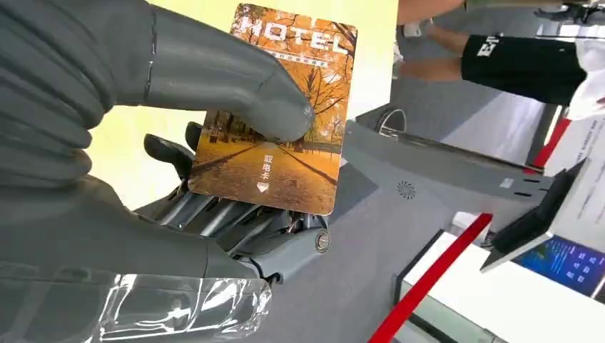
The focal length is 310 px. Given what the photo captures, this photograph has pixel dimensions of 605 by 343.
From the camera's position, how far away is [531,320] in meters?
2.663

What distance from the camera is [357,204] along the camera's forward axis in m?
2.227

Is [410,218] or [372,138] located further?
[410,218]

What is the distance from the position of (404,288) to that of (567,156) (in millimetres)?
5677

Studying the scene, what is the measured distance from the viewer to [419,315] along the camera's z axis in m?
3.260

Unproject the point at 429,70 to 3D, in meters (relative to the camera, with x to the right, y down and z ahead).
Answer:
(0.660, -0.539, 1.599)

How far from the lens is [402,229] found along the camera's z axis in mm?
2951

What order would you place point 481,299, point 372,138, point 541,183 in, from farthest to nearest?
point 481,299, point 372,138, point 541,183

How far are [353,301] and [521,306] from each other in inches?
61.35

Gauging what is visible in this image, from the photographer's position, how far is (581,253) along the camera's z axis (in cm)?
685.1

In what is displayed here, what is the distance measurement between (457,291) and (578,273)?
6368 mm

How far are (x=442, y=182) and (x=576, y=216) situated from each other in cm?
779.4

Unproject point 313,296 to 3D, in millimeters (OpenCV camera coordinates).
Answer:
(74, 865, 2182)

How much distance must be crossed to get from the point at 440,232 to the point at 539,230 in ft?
10.129

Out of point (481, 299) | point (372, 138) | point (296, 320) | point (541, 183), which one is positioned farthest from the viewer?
point (481, 299)

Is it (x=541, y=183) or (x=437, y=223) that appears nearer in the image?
(x=541, y=183)

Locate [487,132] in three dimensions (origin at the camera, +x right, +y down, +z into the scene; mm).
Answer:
(2402, -540, 3989)

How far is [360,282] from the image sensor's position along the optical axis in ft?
8.681

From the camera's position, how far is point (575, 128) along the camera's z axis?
6087 millimetres

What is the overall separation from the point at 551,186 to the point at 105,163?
1.307m

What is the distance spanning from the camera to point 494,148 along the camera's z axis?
176.02 inches

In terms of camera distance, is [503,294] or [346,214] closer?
[346,214]

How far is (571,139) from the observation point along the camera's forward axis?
6208mm
